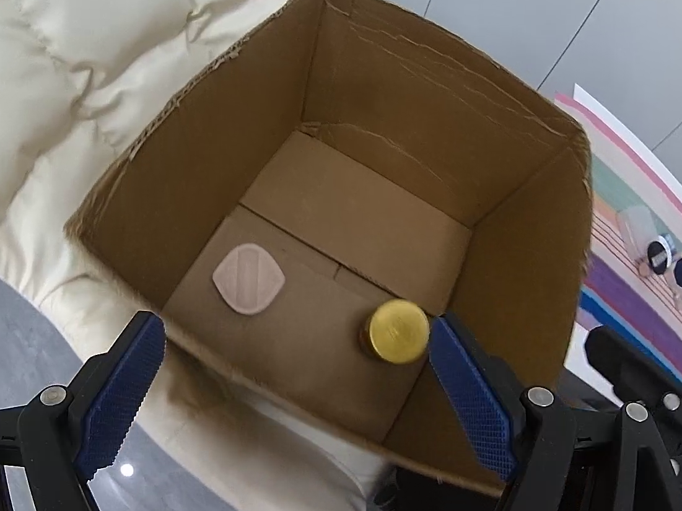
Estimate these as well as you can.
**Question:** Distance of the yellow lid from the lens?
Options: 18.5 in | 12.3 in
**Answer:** 12.3 in

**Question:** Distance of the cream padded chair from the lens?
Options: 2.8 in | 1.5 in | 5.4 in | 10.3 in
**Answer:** 10.3 in

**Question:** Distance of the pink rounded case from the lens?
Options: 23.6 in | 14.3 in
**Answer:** 14.3 in

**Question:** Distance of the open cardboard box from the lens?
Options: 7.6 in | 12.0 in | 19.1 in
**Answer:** 12.0 in

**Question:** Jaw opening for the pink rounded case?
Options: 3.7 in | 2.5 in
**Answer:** 2.5 in

